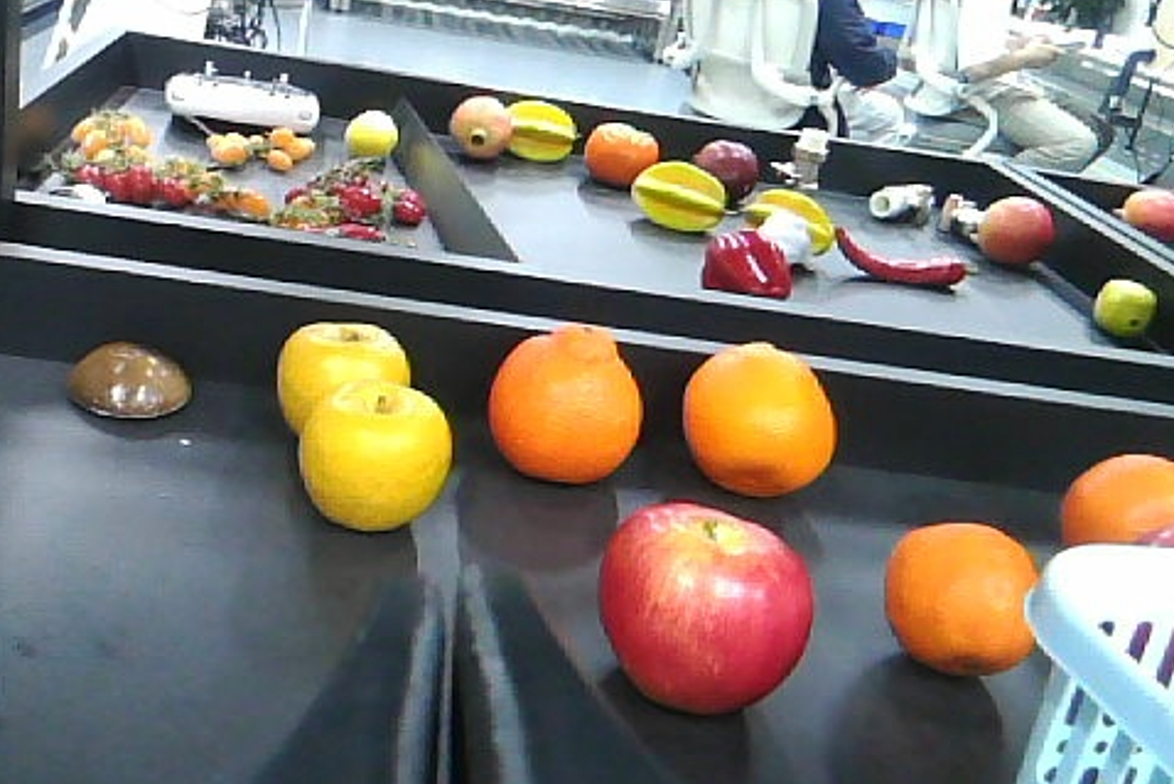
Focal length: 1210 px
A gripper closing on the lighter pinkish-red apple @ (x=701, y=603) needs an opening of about 9.7cm.
